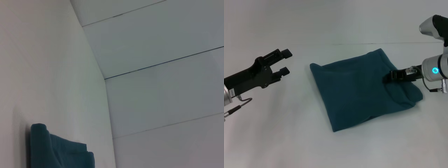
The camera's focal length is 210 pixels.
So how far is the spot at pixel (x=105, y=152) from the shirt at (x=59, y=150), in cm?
43 centimetres
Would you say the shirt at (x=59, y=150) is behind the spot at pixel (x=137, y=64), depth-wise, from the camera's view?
no
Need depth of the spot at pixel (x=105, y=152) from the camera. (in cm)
79 centimetres
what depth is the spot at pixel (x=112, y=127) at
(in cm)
106 centimetres
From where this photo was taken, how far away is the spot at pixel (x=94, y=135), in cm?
69 centimetres
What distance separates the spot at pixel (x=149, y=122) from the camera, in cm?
103 centimetres
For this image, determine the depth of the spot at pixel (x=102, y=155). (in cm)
74 centimetres
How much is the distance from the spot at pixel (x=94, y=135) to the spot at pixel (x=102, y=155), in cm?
10 centimetres
